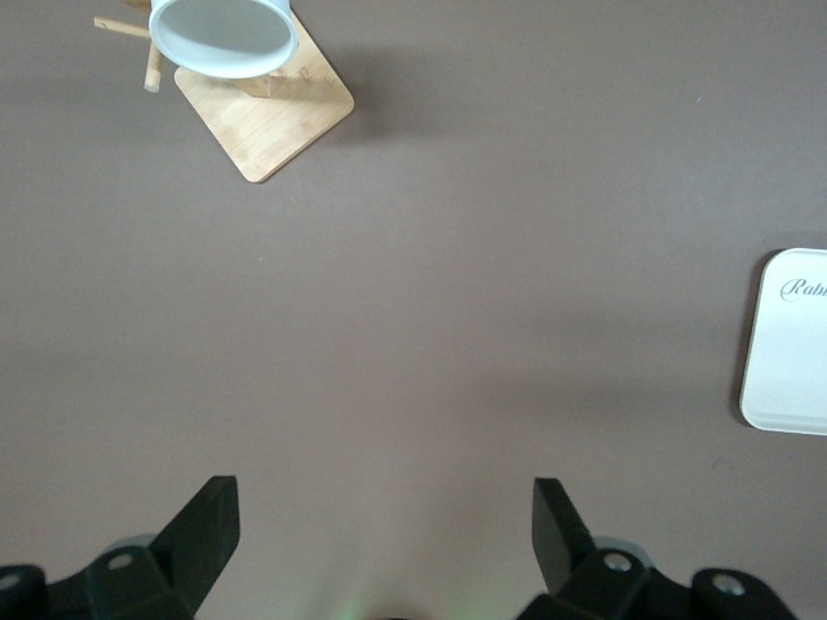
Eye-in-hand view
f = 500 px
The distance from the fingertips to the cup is 34.6 cm.
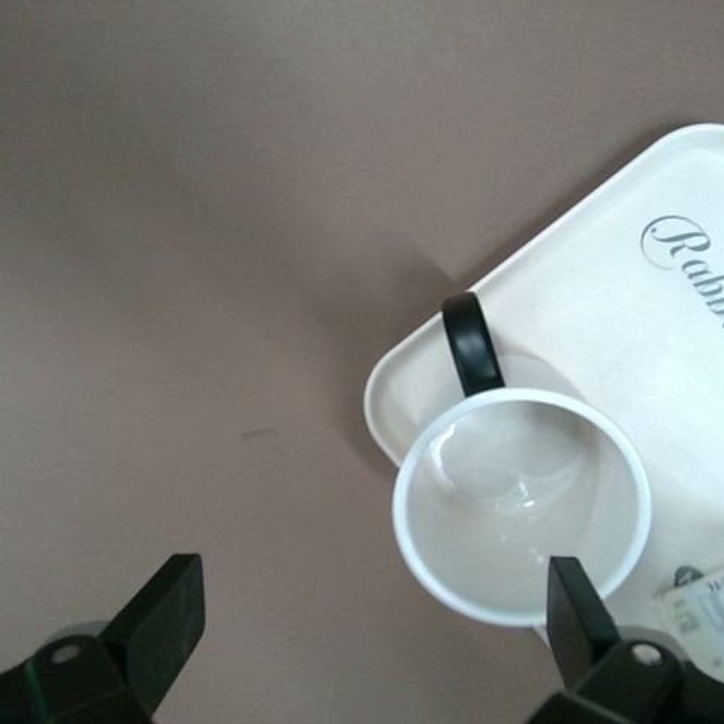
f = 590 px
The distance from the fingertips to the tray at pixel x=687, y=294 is 20.3 cm.
